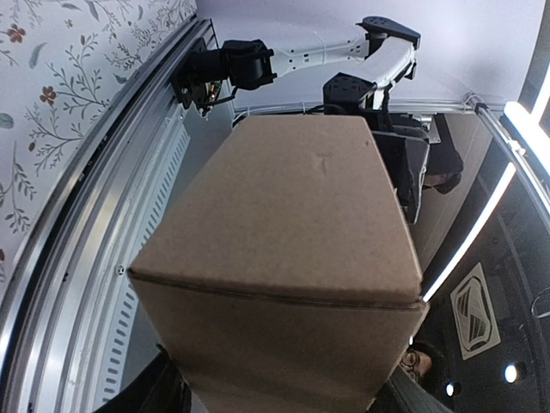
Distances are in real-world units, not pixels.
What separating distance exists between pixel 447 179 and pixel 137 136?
879 mm

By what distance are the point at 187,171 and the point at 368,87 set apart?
1.040 feet

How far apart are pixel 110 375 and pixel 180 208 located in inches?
10.88

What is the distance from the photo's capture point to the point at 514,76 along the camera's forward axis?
61.4cm

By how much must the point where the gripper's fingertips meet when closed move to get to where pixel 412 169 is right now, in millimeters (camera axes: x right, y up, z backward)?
(96, 75, -93)

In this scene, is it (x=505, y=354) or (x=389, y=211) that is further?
(x=505, y=354)

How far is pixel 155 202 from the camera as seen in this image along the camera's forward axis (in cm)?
37.2

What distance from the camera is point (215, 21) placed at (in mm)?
615

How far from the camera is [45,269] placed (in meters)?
0.189

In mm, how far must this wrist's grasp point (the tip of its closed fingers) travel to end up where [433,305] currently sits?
4613

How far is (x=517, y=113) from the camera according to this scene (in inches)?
20.49

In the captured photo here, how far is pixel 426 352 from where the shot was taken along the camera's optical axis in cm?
78.9

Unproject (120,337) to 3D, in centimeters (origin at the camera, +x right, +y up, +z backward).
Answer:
(-16.4, -14.7, -26.5)

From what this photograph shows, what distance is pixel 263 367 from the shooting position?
65 millimetres

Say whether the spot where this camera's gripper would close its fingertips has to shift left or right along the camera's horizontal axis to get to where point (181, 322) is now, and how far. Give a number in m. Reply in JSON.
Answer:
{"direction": "left", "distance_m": 0.021}

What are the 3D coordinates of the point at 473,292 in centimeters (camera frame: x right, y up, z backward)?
(237.9, -107.6, -280.6)

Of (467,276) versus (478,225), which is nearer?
(478,225)

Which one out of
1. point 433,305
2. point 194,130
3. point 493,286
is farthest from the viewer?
point 433,305

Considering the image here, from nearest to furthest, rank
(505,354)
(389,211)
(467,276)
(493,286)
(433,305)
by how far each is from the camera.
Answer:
(389,211) → (505,354) → (493,286) → (467,276) → (433,305)

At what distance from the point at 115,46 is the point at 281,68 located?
28.8 cm

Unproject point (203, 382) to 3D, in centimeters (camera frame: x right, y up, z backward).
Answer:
(-2.1, -5.5, -7.7)

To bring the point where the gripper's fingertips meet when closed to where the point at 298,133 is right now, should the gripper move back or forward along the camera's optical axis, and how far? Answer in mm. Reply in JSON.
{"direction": "forward", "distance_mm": 19}

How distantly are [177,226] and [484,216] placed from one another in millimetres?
3233

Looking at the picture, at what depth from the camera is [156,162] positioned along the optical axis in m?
0.382

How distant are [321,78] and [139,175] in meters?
0.581

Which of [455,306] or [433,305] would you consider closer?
[455,306]

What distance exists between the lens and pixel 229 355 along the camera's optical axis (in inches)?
2.53
